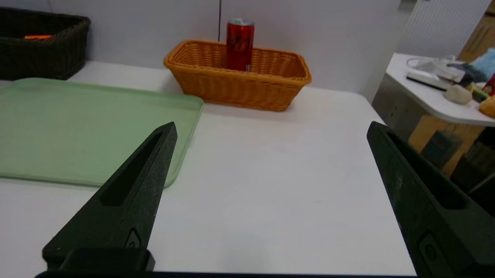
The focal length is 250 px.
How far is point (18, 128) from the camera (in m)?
0.393
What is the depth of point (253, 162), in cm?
39.7
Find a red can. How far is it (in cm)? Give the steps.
Location: (239, 26)
Opposite edges: (226, 43), (252, 45)
Size in pixels = √((252 - 226)² + (45 - 43)²) = 26 px
Real size ≈ 5.3 cm
Depth = focal length × real size / size in pixels = 250 × 5.3 / 26 = 51.0 cm
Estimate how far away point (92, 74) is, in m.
0.586
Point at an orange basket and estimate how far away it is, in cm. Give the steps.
Location: (263, 89)
Opposite edges: (165, 66), (306, 84)
Size in pixels = √((306 - 165)² + (84 - 66)²) = 142 px
Real size ≈ 26.4 cm
Depth = focal length × real size / size in pixels = 250 × 26.4 / 142 = 46.5 cm
